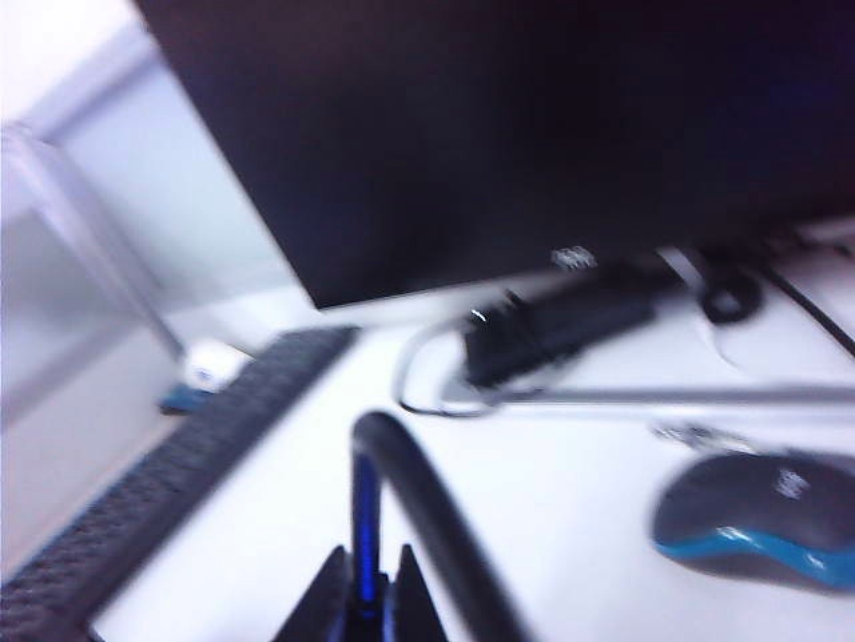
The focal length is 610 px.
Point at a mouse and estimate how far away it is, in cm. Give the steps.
Position in the image: (770, 518)
Edges: (753, 454), (753, 578)
Size in pixels = 578 − 454 = 124 px
Physical size ≈ 5.2 cm
Distance from the camera = focal length × physical size ÷ size in pixels = 610 × 5.2 ÷ 124 = 25.6 cm
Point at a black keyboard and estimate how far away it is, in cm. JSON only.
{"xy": [51, 601], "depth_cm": 46.0}
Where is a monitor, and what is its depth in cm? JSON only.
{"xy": [417, 146], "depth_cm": 41.7}
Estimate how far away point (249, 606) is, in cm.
39.2
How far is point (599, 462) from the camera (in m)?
0.359
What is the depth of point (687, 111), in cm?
33.0
